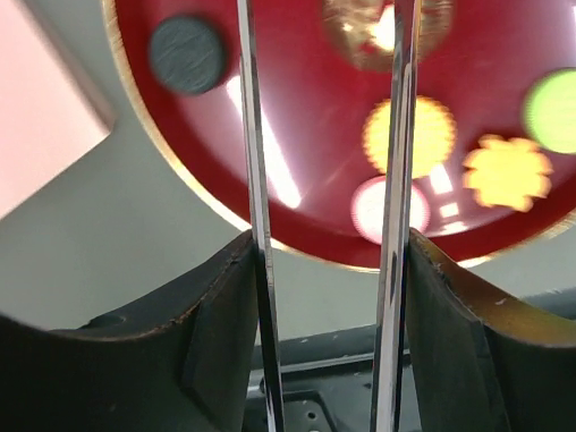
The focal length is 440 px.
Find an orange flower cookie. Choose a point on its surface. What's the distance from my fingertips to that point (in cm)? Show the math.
Where the fingertips would meet: at (330, 238), depth ≈ 14.9 cm
Orange flower cookie: at (509, 171), depth ≈ 24.1 cm
Forward = object depth - fingertip depth = 24.1 - 14.9 = 9.2 cm
Right of the fingertips ≈ 9.8 cm
Down from the fingertips ≈ -2.4 cm
Straight-line distance = sqrt(forward^2 + right^2 + down^2) = sqrt(9.2^2 + 9.8^2 + (-2.4)^2) = 13.7 cm
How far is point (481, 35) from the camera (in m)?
0.23
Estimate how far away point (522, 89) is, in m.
0.24
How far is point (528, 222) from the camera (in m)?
0.25
